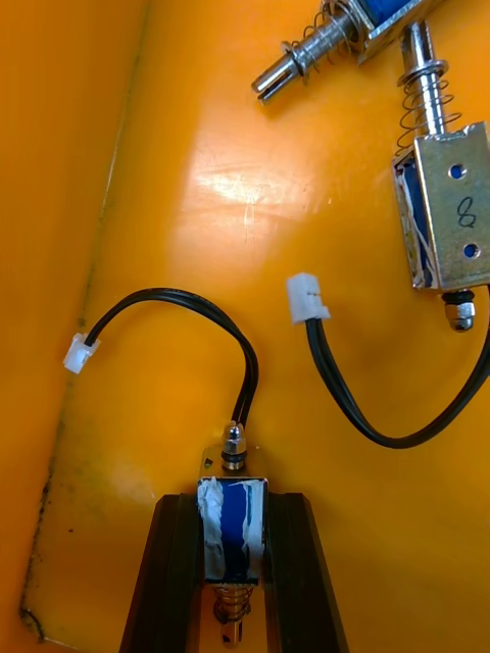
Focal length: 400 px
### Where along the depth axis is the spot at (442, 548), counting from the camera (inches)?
roughly 4.0 inches

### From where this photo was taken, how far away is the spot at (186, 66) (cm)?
roughly 9.3 centimetres

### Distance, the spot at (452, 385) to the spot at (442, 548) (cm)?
roughly 4.3 centimetres

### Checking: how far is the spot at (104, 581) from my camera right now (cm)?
roughly 11.3 centimetres

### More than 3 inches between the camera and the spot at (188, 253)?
yes

